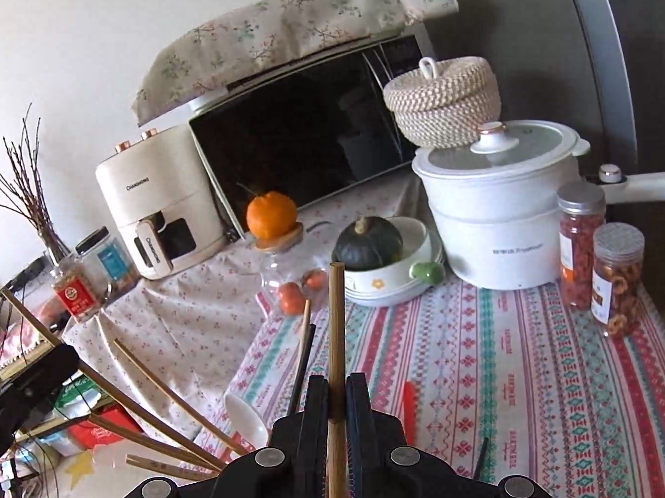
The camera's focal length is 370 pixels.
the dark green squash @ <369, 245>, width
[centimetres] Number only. 9.9
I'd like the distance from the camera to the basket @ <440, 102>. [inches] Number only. 16.4
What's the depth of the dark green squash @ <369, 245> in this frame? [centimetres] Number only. 51.9
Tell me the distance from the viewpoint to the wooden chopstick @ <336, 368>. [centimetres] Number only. 12.7
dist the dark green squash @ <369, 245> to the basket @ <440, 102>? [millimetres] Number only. 224
